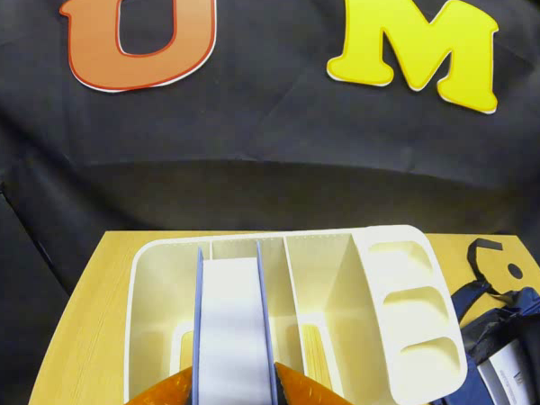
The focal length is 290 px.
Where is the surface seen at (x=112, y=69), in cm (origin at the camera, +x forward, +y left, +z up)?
(37.7, 24.4, 26.8)

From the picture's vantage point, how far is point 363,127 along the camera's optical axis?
464mm

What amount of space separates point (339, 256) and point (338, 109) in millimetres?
279

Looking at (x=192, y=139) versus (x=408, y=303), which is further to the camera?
(x=192, y=139)

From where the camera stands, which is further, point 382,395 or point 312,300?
point 312,300

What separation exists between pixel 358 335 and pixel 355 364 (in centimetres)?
4.9

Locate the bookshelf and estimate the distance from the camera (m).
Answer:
[406,320], 0.258 m

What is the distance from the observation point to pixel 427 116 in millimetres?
442

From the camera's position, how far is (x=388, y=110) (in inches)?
17.52

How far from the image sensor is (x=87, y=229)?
57.7 cm

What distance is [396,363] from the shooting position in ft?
0.716

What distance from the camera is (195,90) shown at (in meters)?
0.421

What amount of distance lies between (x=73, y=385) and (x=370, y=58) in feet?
2.433

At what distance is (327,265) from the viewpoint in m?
0.346

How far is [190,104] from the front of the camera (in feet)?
1.422

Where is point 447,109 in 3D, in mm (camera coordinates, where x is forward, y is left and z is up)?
(428, -330, 211)

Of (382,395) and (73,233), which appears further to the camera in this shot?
(73,233)

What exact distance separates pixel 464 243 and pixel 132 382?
756 mm

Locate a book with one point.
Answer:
[236, 391]
